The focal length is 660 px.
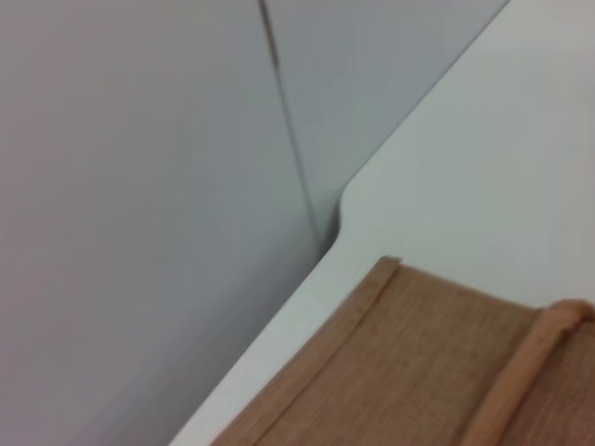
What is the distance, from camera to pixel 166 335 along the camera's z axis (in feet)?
1.158

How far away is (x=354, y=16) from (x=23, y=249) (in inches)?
10.04

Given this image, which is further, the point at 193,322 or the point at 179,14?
the point at 193,322

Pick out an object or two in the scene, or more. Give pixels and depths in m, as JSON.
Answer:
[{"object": "handle", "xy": [519, 384], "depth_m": 0.278}]

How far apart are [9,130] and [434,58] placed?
0.368m

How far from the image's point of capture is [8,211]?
0.258 m

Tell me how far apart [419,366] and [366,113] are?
0.212 meters

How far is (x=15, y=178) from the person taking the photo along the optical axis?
0.256 metres

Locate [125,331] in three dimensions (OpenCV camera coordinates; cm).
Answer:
(-8.5, 5.4, 32.7)

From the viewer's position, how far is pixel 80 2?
260 mm

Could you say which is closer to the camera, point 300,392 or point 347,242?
point 300,392

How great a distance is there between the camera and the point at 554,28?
22.41 inches

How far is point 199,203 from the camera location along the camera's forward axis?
346 millimetres

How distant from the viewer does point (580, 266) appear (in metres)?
0.363

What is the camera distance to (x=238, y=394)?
347 millimetres

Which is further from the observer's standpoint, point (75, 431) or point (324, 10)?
point (324, 10)

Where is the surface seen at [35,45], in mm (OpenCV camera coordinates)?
(-99, -68, 248)

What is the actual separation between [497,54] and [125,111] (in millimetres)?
370
